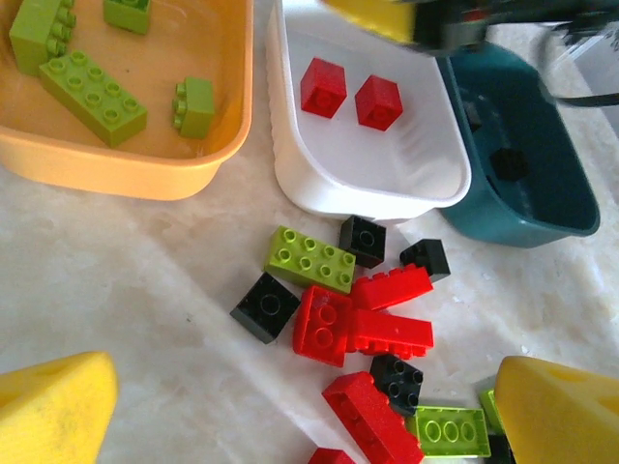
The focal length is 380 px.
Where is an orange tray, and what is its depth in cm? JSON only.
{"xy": [145, 179], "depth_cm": 22.2}
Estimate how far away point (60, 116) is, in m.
0.257
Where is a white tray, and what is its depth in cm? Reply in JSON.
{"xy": [290, 164], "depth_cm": 27.2}
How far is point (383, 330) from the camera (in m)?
0.257
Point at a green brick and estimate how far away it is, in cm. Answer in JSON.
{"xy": [311, 259], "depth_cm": 27.2}
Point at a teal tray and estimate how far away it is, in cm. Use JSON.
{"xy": [542, 207], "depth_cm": 42.4}
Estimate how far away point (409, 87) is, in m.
0.385
